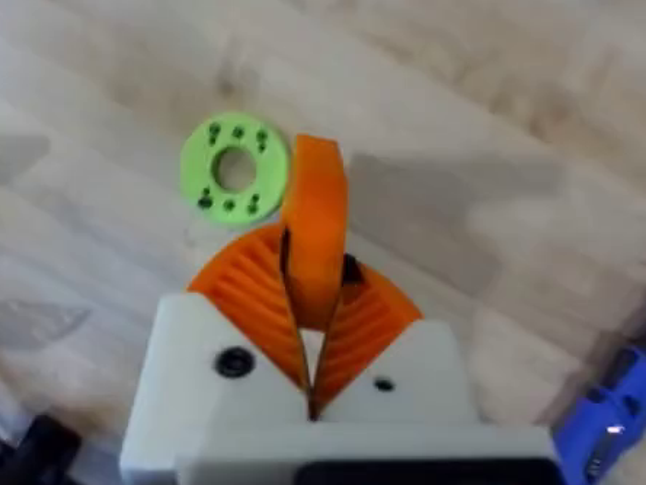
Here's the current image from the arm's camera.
camera depth of pixel (329, 31) ... 420 mm.
pixel (173, 10) / pixel (473, 104) distance ... 252 mm.
depth at pixel (473, 104) ... 427 mm.
depth at pixel (178, 98) ... 430 mm.
camera depth of pixel (173, 10) ... 419 mm.
depth to pixel (53, 342) ... 461 mm.
